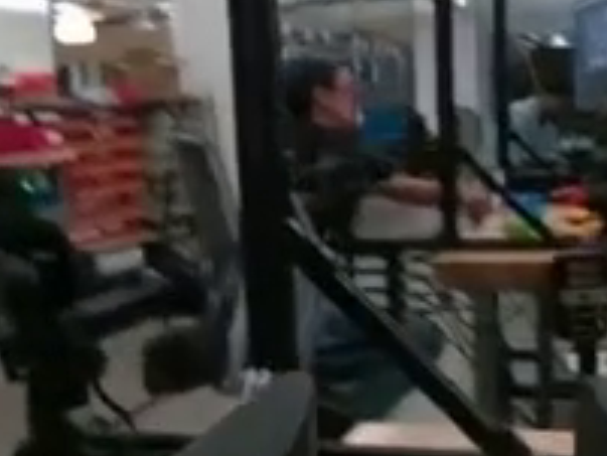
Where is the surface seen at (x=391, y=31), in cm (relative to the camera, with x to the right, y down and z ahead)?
(46.5, -102.4, 519.3)

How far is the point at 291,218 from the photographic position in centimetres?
84.0

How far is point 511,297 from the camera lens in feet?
7.063

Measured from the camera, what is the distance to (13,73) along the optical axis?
5139 mm

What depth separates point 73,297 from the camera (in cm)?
98.6

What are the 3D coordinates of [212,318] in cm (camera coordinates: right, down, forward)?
(-10.7, 11.0, 118.9)

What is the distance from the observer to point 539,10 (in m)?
5.098

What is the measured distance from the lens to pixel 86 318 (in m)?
1.040

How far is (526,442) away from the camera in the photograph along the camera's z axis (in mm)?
861

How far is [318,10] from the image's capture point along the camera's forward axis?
16.743 feet

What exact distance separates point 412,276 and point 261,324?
1.426m

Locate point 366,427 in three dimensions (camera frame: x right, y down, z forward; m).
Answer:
(0.064, 0.198, 0.967)

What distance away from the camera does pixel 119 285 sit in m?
1.131
